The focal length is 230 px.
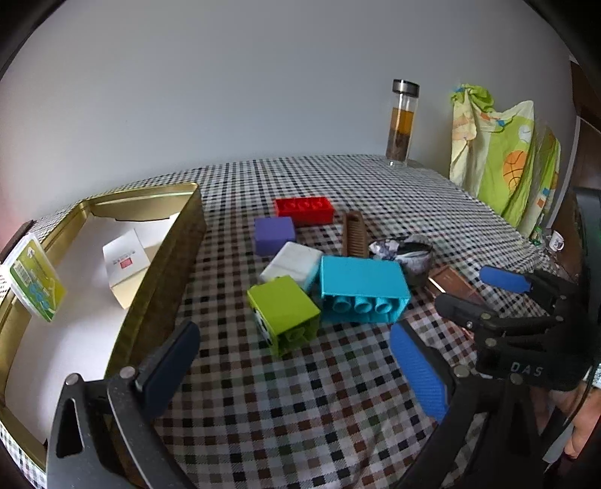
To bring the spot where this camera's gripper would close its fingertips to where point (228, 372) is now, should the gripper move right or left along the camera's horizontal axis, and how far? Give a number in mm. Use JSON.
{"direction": "left", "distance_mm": 40}

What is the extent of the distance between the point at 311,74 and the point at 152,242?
43.4cm

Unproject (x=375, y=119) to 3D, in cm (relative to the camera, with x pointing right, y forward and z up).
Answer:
(19.7, 46.0, 33.3)

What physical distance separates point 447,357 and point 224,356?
6.24 inches

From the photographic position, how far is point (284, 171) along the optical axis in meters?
0.391

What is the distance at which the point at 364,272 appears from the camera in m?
0.156

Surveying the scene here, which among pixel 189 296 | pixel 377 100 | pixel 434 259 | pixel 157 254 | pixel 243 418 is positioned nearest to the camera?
pixel 243 418

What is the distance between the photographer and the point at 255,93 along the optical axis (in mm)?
365

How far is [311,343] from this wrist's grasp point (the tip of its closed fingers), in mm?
29

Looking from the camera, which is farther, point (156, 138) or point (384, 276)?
point (156, 138)

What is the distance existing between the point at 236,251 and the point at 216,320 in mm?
79

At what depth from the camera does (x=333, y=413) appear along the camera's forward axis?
4.20 inches

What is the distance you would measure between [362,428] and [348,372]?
0.038 meters

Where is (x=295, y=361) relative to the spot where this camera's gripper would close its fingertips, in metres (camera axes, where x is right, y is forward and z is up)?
(0.001, 0.003, -0.031)

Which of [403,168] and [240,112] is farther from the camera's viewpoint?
[403,168]

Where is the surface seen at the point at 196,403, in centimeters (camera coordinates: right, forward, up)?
(-5.8, 10.6, -8.7)

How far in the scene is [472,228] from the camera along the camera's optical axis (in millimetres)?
278

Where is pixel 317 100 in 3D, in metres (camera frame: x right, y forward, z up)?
(0.050, 0.404, 0.333)

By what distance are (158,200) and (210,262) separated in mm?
115

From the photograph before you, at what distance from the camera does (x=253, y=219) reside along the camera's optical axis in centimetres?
26.2

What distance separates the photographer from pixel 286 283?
0.146m

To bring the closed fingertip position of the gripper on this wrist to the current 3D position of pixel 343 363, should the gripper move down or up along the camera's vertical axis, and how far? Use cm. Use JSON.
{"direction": "down", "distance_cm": 3.3}

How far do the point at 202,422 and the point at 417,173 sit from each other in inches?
22.52

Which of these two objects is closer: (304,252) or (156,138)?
(304,252)

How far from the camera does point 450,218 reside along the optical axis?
11.67 inches

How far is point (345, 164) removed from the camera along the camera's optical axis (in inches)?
17.42

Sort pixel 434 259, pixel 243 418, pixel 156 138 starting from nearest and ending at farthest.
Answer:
pixel 243 418 < pixel 434 259 < pixel 156 138
